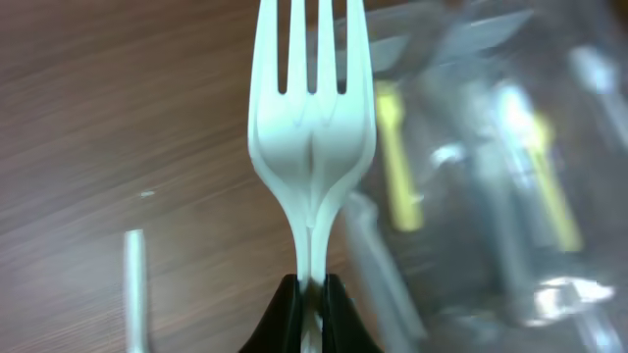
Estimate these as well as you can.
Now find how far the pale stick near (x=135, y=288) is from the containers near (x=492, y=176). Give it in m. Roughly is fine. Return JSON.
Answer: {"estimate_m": 0.37}
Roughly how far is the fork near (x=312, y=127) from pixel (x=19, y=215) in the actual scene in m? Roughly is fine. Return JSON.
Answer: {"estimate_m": 0.34}
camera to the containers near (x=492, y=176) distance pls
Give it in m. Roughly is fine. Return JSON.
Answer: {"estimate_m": 0.34}
